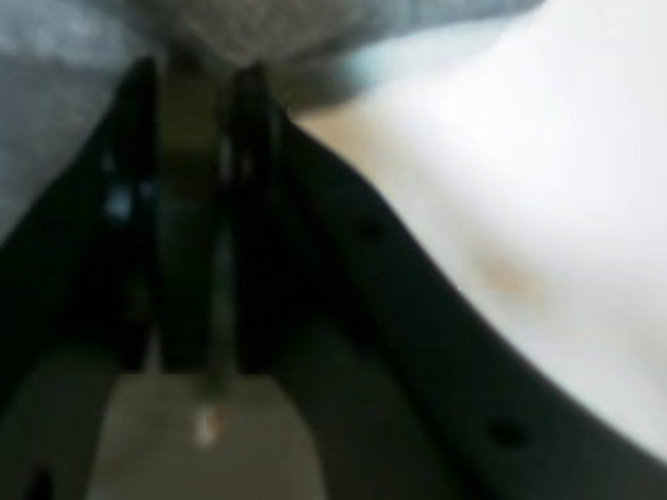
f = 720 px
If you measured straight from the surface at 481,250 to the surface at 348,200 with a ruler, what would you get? around 7.5 cm
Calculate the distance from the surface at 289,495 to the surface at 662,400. around 8.1 cm
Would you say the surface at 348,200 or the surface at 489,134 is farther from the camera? the surface at 489,134
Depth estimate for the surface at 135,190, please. around 8.9 cm
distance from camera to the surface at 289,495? around 17.4 cm
